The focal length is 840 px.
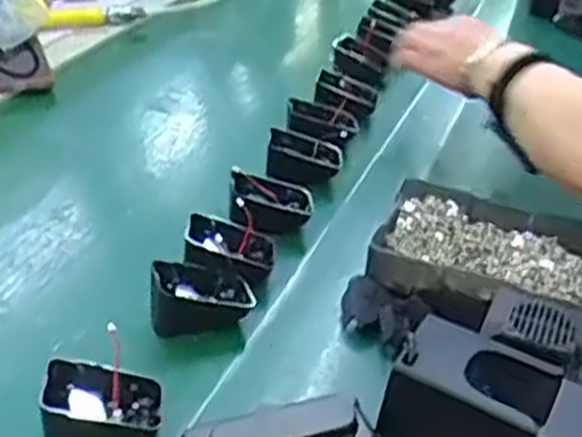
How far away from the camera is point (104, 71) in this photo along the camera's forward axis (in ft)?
3.697

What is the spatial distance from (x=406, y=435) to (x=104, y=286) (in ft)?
0.802

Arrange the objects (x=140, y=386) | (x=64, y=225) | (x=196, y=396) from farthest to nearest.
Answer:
(x=64, y=225), (x=196, y=396), (x=140, y=386)

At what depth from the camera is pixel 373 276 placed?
0.597 m

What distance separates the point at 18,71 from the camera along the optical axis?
1106 mm

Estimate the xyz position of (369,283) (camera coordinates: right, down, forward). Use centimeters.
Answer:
(5.4, 4.5, 58.7)

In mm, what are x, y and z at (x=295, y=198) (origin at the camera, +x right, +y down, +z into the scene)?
(4, -17, 698)

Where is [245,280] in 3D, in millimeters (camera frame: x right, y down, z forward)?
(-33, 44, 600)

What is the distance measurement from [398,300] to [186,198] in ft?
0.662

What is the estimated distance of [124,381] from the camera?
49.3cm

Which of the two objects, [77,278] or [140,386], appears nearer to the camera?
[140,386]

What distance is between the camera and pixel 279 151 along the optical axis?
741 millimetres

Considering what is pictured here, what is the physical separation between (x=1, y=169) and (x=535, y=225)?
510mm

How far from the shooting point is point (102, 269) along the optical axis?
2.035 ft

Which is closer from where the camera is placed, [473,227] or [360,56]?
[473,227]

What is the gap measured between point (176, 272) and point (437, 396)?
208 millimetres

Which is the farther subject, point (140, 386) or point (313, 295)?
point (313, 295)

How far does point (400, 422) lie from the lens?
478mm

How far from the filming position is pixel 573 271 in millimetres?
610

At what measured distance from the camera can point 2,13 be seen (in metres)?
0.859

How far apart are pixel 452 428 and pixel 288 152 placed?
1.129 ft

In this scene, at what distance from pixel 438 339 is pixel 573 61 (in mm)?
945

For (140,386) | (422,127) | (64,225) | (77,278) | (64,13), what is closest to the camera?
(140,386)
